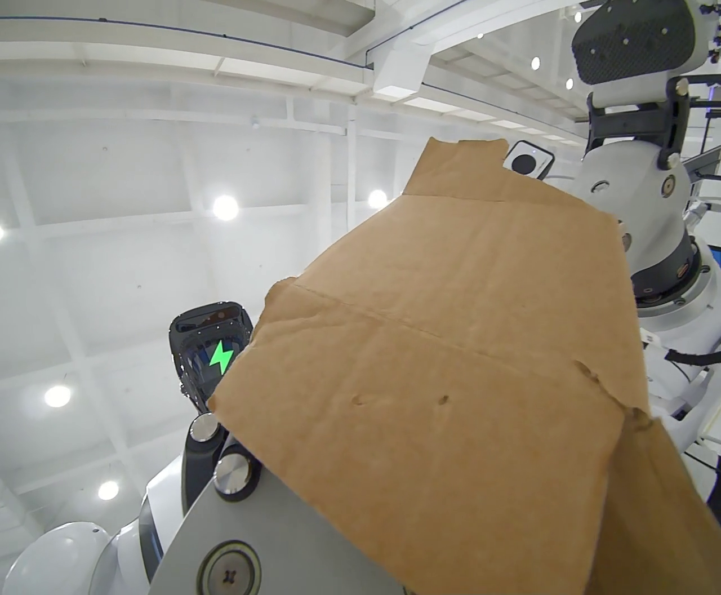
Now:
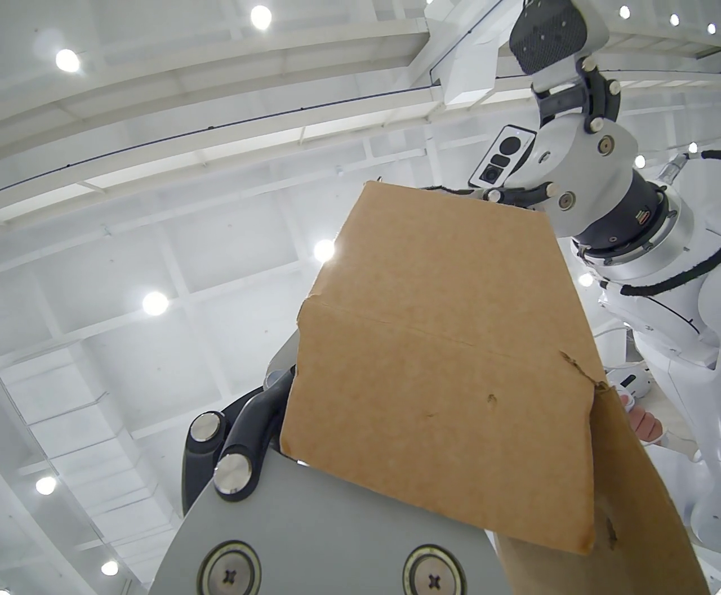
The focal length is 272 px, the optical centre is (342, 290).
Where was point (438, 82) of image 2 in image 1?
[371, 66]
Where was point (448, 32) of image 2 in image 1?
[392, 19]
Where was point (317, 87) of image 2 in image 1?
[247, 16]
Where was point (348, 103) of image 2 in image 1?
[280, 48]
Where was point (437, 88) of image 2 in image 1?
[369, 71]
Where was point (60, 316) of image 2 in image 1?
out of view
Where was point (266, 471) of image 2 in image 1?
on the gripper
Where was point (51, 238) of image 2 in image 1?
out of view
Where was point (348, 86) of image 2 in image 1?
[284, 30]
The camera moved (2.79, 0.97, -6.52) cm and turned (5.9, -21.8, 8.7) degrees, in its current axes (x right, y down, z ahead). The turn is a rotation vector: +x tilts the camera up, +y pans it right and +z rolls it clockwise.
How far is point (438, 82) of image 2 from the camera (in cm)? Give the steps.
Same point in image 1: (371, 66)
Lens distortion: too large to triangulate
Estimated depth ≈ 301.8 cm
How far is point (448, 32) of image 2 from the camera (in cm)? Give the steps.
Same point in image 1: (392, 19)
Lens distortion: too large to triangulate
Estimated depth ≈ 259.1 cm
